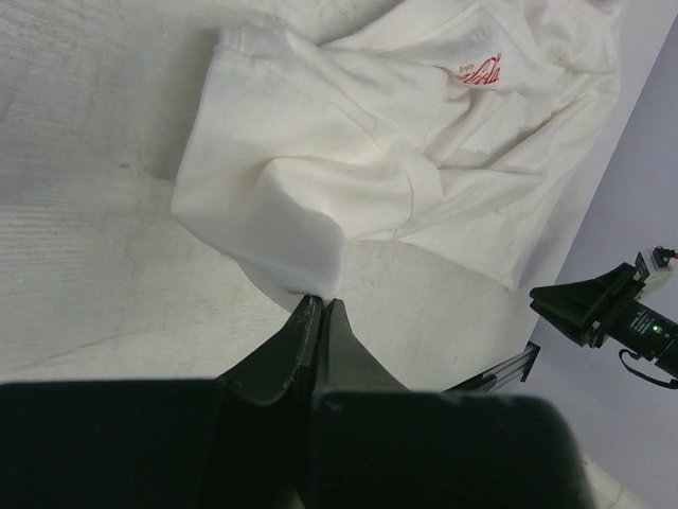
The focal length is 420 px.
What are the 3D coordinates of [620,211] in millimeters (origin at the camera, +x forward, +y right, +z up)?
(782, 539, 85)

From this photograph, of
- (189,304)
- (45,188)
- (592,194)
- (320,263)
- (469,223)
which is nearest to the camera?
(320,263)

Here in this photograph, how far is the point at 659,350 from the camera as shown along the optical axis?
48.7cm

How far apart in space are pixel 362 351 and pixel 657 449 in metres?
0.951

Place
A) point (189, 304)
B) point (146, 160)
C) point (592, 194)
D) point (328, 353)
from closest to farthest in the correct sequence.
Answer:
1. point (328, 353)
2. point (146, 160)
3. point (189, 304)
4. point (592, 194)

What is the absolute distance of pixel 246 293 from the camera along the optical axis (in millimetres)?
278

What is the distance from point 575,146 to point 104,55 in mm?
548

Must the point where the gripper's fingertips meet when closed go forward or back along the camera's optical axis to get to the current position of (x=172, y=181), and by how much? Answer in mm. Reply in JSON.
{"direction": "forward", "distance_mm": 64}

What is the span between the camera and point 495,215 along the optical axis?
0.485 m

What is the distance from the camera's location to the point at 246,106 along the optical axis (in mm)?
196

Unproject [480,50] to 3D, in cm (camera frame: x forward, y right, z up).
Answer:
(28.5, 9.9, 14.1)

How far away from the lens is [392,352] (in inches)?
17.85

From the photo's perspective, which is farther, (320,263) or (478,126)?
(478,126)

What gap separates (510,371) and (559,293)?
0.333 metres

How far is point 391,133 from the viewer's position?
0.264 metres

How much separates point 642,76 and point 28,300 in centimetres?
87.1

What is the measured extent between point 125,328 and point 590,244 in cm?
86.0

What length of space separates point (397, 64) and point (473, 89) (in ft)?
0.400

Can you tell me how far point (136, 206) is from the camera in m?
0.205

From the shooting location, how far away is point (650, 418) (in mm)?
765

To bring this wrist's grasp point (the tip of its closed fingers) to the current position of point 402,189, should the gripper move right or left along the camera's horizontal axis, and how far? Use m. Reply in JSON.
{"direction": "right", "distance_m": 0.049}

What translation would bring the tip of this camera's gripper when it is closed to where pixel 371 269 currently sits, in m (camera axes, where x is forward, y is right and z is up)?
(0.217, 0.036, 0.006)

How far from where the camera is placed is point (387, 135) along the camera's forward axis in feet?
0.855

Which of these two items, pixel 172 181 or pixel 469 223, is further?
pixel 469 223

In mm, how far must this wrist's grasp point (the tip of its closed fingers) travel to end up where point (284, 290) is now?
15

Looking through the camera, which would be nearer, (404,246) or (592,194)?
(404,246)

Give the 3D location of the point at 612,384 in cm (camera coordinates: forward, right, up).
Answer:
(80.6, 54.3, -25.1)
